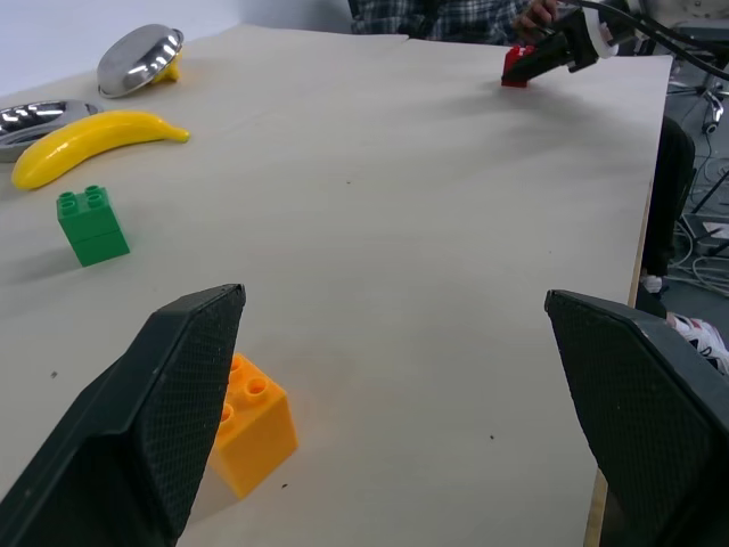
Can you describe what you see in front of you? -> I see a pale table with a yellow banana, shiny metal dishes, a green block and an orange block between or near my dark gripper fingers, while another robot arm holds a red block at the far side near a seated person.
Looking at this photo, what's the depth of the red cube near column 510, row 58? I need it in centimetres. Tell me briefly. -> About 52.9 centimetres from the camera.
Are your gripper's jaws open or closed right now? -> Open, with nothing between the tips
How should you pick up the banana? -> Grip it gently across its middle, with a finger on each side of the curve, so that it doesn't roll or slip.
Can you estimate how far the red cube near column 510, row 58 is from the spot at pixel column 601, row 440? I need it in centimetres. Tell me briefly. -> Straight line: 55.1 centimetres.
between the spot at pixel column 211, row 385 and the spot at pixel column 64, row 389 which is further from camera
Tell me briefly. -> The spot at pixel column 64, row 389 is deeper.
